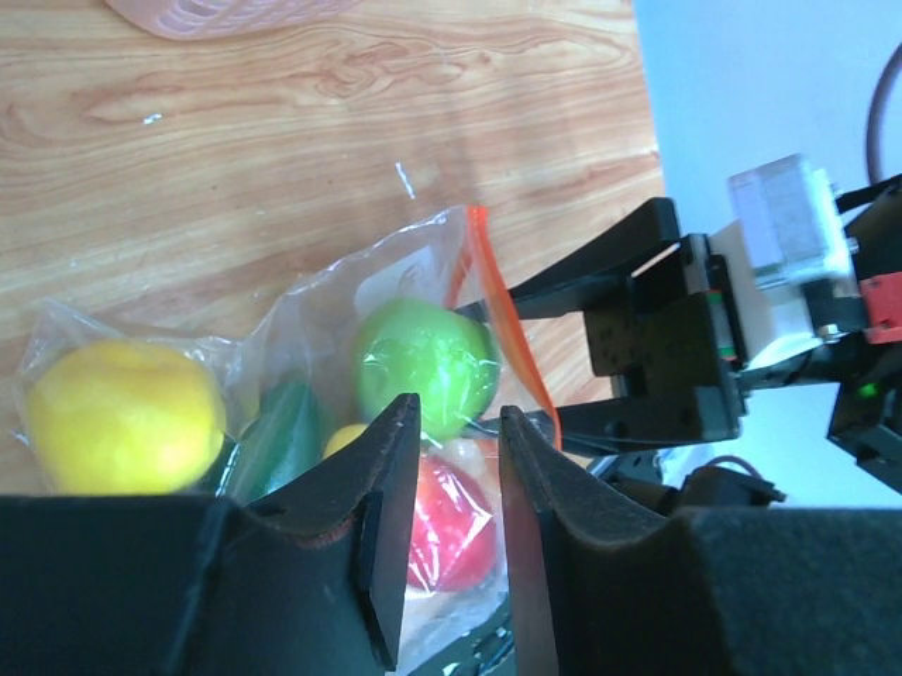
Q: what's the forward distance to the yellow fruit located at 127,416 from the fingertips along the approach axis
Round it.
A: 2cm
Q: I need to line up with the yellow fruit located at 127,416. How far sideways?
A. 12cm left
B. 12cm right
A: A.
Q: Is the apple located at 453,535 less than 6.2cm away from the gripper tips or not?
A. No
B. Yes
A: A.
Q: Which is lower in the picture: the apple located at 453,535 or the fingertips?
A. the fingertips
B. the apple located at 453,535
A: B.
